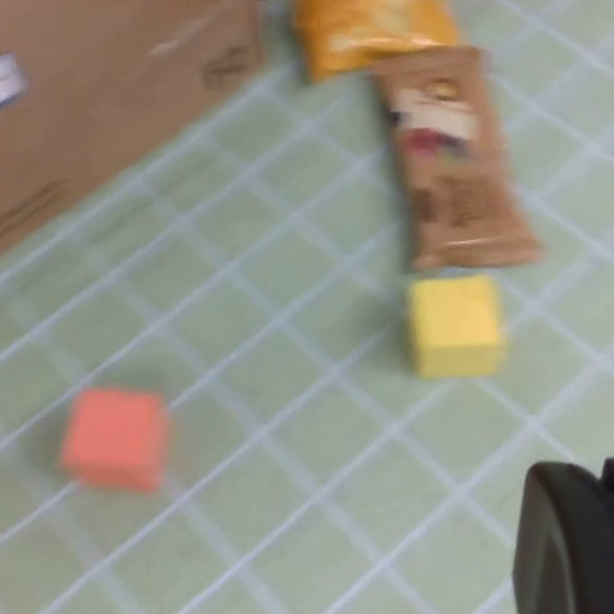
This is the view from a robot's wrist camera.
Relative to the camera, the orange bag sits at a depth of 52.1 cm.
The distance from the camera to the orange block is 39.6 cm.
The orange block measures 4.5 cm across.
